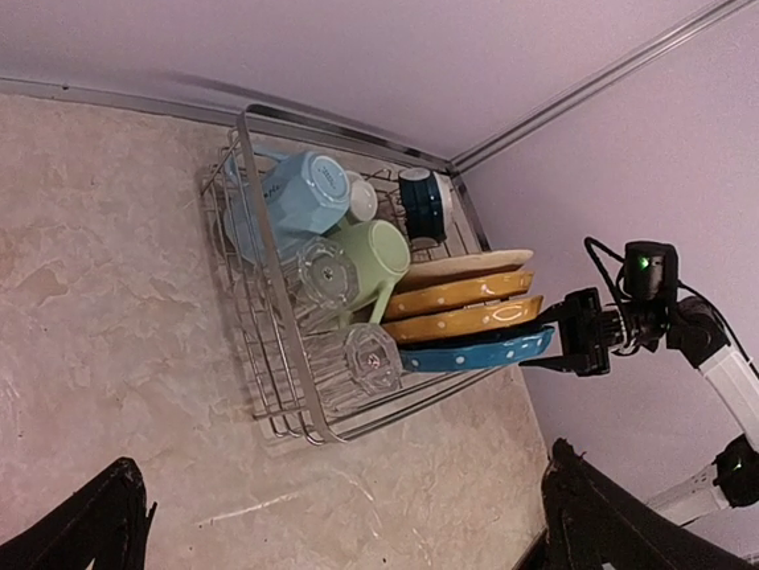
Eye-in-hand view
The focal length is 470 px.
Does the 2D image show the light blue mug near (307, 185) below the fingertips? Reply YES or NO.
NO.
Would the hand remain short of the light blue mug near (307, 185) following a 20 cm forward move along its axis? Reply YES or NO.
YES.
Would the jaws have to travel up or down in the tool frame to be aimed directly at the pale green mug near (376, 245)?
down
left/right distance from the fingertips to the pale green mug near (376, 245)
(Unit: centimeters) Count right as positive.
+4
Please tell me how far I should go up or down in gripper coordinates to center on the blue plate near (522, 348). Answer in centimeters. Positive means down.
+19
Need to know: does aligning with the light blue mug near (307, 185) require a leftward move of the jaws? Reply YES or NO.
YES.
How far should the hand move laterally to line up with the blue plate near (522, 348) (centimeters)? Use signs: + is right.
+19
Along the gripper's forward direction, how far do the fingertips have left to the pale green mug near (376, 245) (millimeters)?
329
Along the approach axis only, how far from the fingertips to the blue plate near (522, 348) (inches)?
11
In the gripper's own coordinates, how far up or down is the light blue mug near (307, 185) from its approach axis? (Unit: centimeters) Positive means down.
+3
